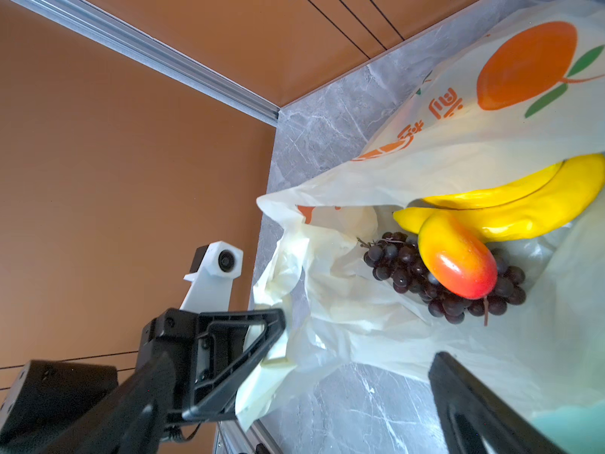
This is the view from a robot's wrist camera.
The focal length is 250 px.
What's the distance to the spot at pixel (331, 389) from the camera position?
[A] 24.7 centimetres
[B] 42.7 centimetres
B
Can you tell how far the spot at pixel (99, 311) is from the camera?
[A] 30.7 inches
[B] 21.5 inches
B
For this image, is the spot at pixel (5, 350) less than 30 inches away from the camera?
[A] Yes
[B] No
A
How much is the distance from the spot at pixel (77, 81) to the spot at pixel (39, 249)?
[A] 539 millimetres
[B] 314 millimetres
B
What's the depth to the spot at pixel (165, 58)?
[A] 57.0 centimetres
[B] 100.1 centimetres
A
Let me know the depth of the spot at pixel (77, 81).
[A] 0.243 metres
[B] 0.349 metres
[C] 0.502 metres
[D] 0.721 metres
C
